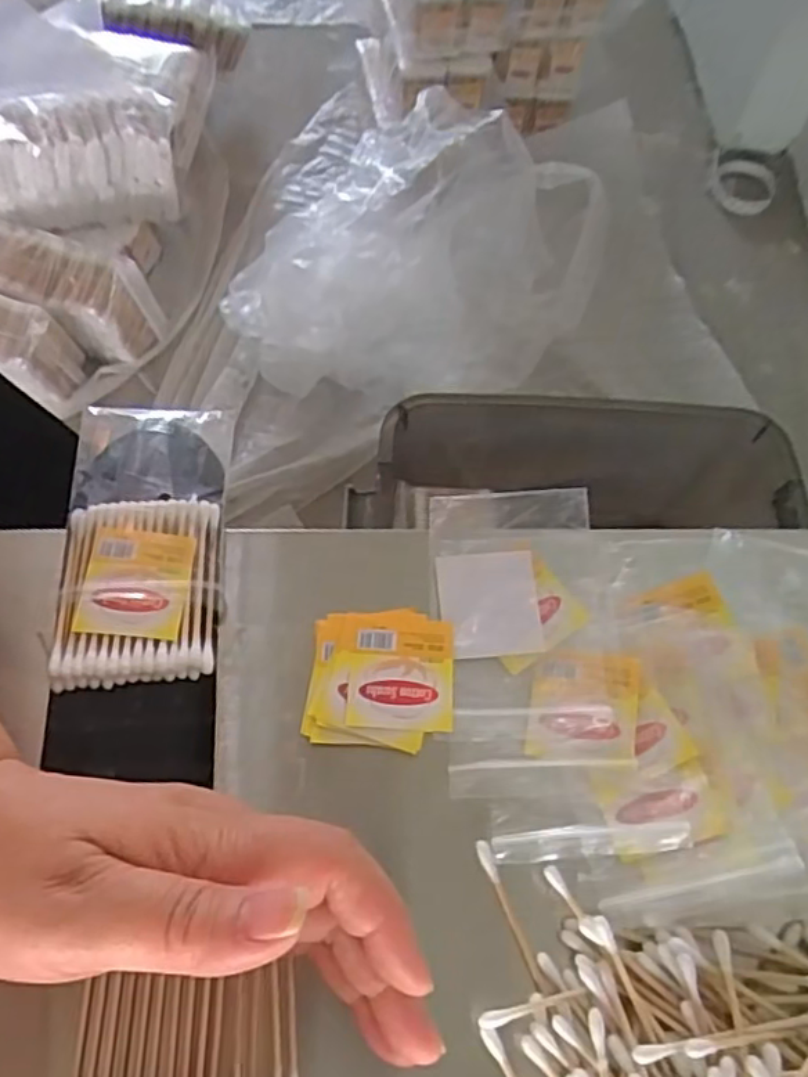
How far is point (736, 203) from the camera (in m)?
1.069
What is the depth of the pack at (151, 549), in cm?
31.8
